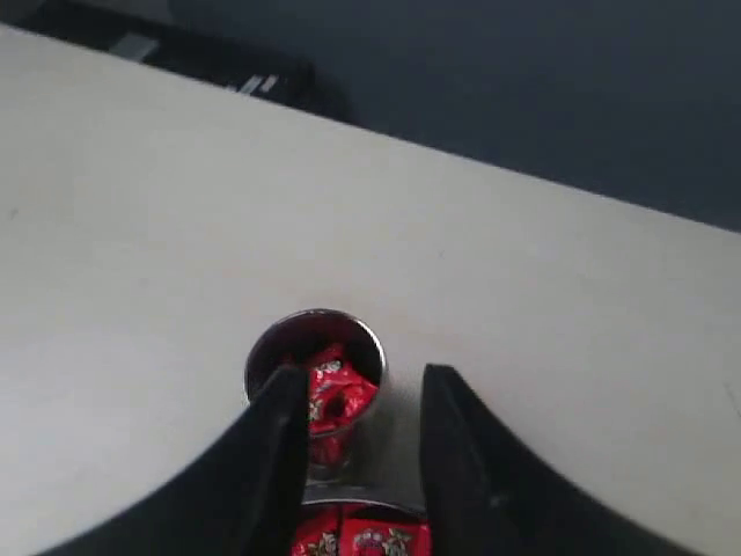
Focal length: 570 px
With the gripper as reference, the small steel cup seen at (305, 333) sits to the left.
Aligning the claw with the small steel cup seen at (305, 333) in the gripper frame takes 3.0 cm to the left and 6.8 cm down.
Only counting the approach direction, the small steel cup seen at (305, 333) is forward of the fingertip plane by 15.7 cm.
